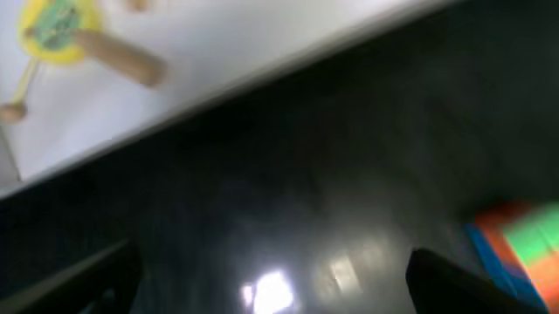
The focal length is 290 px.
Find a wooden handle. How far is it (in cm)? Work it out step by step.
Position in the image: (128, 60)
Endpoints: (74, 33), (162, 77)
Apparent size = √((162 - 74)² + (77 - 33)²) = 98 px
Actual size ≈ 6.0 cm
Depth = focal length · actual size / apparent size = 290 · 6.0 / 98 = 17.8 cm
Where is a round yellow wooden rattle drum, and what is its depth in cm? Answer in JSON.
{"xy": [63, 37], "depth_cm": 18.8}
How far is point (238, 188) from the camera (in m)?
0.266
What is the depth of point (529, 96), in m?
0.265
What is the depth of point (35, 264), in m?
0.267
